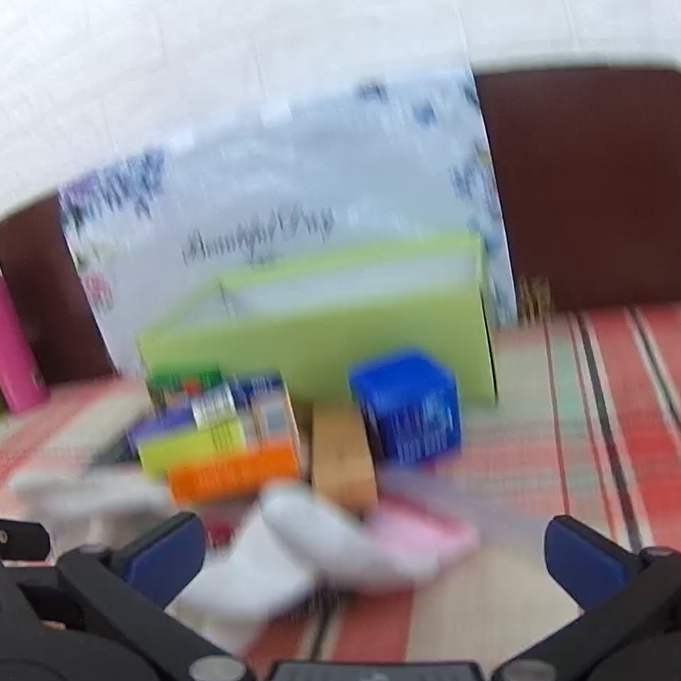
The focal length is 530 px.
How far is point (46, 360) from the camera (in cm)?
65.2
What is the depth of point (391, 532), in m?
0.28
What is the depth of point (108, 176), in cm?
51.1
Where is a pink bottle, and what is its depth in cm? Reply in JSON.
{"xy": [3, 341], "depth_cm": 57.1}
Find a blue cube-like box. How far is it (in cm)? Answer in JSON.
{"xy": [407, 401], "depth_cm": 30.7}
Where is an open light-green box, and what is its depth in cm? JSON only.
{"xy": [329, 334], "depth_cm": 36.7}
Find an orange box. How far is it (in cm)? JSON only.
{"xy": [236, 478], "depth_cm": 28.3}
